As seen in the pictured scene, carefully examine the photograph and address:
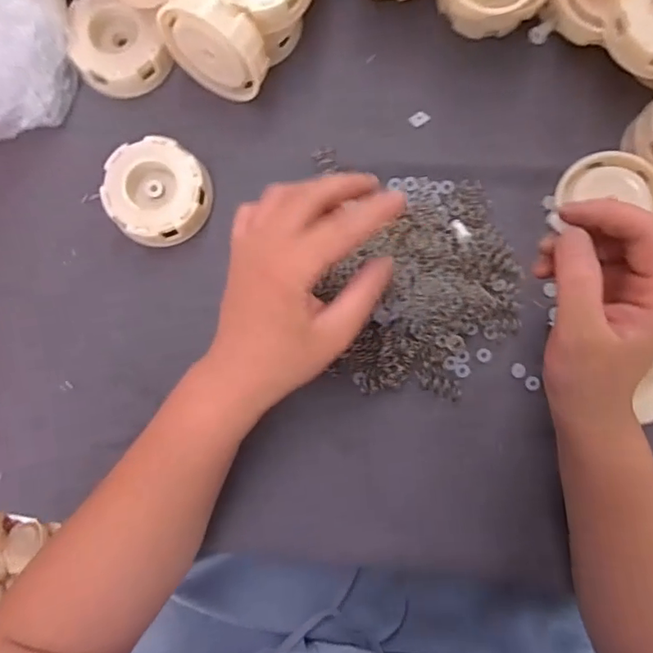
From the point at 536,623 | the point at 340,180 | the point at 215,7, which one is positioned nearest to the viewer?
the point at 340,180

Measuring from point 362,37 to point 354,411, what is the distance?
0.843ft

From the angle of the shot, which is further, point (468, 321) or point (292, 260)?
point (468, 321)

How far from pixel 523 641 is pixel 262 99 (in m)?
0.48

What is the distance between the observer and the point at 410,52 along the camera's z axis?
36.8 cm

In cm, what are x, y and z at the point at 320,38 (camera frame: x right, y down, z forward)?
(-0.3, -19.8, 37.0)

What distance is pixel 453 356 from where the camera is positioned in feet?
1.15

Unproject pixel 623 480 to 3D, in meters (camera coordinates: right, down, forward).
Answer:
(0.161, 0.084, 0.270)

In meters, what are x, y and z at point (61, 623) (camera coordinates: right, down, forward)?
(-0.141, 0.159, 0.277)

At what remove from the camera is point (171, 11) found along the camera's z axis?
324 millimetres

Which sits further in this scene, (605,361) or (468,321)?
(468,321)

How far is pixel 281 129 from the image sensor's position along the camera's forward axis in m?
0.37

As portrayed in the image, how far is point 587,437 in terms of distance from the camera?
0.27 metres

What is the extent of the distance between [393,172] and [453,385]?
0.15 metres

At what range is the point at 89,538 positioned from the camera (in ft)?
0.95

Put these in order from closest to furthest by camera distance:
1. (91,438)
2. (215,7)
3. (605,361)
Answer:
1. (605,361)
2. (215,7)
3. (91,438)

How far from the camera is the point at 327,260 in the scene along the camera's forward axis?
0.870 feet

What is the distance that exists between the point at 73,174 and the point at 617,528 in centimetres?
41.3

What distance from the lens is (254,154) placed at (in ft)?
1.23

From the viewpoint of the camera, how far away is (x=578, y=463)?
28.4 centimetres

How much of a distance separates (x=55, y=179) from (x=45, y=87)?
0.188ft

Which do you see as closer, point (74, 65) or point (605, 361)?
point (605, 361)

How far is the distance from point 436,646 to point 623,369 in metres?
0.31
